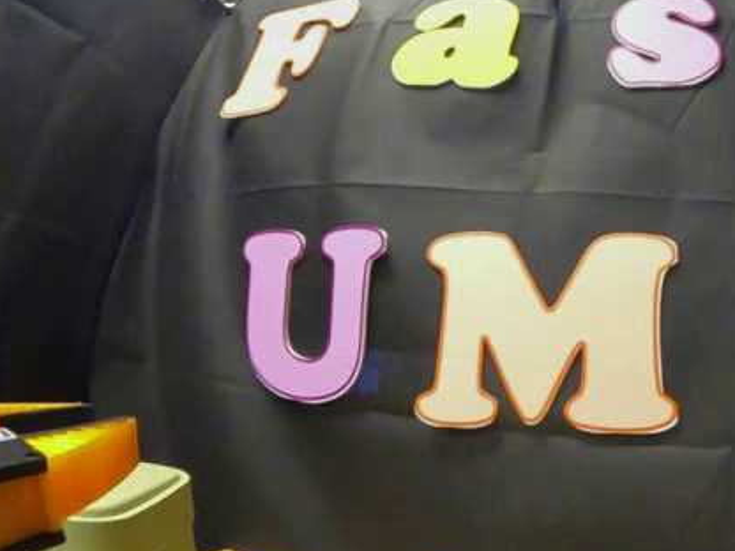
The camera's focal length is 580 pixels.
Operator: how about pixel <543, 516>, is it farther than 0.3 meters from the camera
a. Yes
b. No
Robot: a.
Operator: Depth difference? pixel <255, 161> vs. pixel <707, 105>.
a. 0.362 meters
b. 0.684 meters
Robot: a.
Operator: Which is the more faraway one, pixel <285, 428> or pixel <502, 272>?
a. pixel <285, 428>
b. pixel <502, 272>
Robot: a.
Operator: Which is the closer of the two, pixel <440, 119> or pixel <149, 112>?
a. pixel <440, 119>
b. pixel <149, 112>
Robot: a.
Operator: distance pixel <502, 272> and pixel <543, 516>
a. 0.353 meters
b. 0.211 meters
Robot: a.
